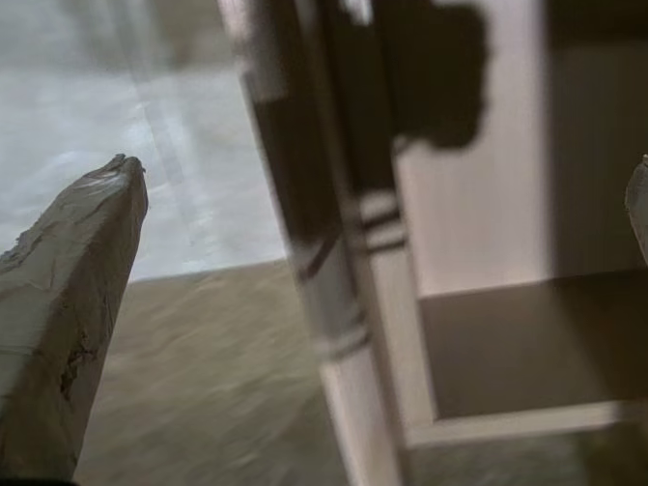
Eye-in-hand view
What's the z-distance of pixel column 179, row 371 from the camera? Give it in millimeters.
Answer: 652 mm
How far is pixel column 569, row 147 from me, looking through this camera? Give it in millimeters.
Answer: 385 mm
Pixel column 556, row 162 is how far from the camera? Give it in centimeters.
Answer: 39.2 cm
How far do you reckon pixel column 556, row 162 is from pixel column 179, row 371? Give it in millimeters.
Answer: 437 mm
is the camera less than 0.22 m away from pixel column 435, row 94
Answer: nope
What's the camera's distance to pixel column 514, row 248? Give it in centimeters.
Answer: 42.9 cm
